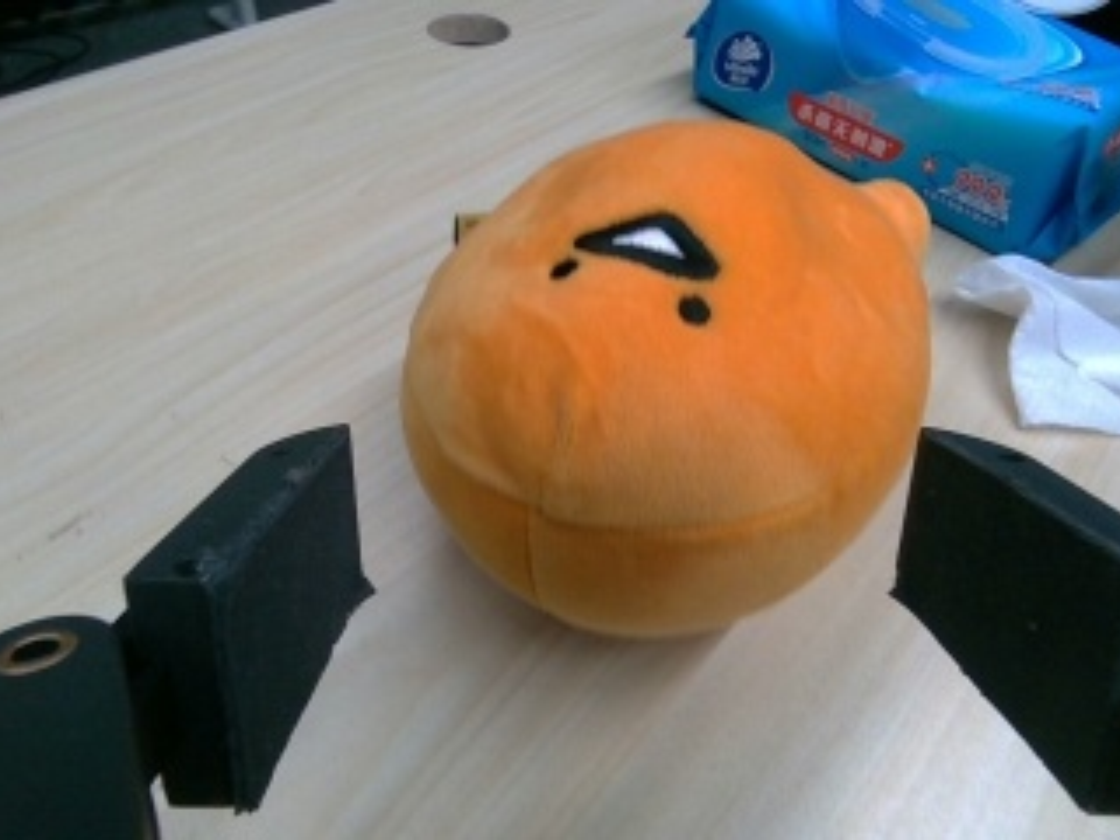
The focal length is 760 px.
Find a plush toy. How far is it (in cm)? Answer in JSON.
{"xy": [670, 369], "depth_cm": 13.5}
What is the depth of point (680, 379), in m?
0.135
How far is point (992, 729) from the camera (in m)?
0.194
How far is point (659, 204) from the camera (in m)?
0.148
